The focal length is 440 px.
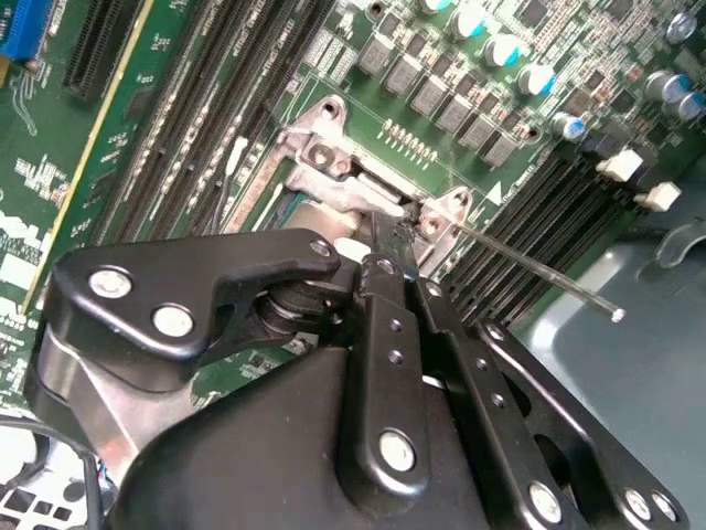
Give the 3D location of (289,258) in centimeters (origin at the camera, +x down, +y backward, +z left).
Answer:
(-0.1, -10.0, 1.4)

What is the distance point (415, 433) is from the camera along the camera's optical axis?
67mm

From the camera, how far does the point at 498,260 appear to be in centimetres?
17.0

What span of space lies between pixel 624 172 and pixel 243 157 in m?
0.123

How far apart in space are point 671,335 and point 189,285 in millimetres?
149

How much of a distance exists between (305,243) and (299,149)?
0.049 meters

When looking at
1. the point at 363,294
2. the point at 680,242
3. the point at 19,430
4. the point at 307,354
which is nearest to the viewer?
the point at 307,354

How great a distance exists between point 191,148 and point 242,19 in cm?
4.3

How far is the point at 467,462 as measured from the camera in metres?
0.075

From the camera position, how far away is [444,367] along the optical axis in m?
0.097

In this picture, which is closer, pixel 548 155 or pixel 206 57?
pixel 206 57

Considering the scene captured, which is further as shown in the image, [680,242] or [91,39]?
[680,242]

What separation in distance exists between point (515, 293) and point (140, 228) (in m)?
0.146

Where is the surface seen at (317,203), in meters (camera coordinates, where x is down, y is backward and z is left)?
(-0.020, -0.151, 0.012)

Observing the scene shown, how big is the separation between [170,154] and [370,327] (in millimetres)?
98

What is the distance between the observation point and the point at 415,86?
0.450 ft

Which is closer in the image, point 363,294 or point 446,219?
point 363,294

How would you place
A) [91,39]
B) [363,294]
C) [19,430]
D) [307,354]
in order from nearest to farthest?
[307,354], [363,294], [91,39], [19,430]

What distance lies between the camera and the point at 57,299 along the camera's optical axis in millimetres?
64

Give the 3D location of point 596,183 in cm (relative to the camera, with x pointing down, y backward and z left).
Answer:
(-2.8, -15.3, -8.6)

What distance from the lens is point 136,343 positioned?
2.45 inches

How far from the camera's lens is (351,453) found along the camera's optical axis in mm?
61

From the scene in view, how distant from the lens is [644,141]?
151 millimetres
